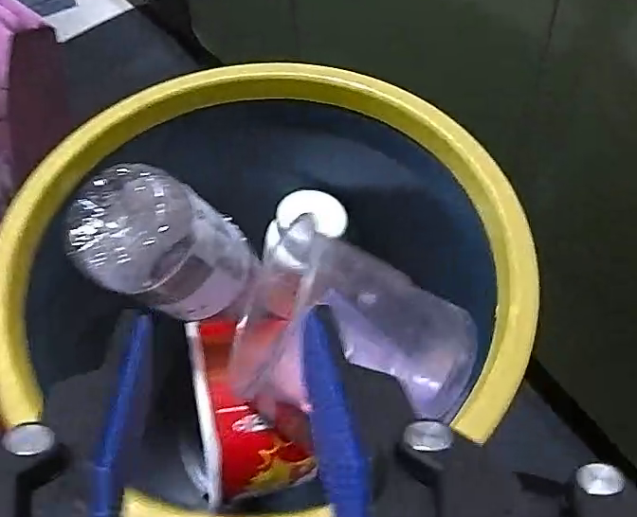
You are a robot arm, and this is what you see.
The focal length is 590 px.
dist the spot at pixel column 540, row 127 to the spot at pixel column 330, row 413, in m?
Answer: 0.526 metres.
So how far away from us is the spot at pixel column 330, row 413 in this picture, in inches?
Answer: 3.9 inches.
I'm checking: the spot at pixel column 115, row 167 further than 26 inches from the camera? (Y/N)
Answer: N.
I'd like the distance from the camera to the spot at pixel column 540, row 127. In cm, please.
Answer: 55.0 centimetres.
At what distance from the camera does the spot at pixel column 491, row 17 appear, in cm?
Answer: 51.5 centimetres.
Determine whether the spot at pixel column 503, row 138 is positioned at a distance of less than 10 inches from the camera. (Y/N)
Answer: N.
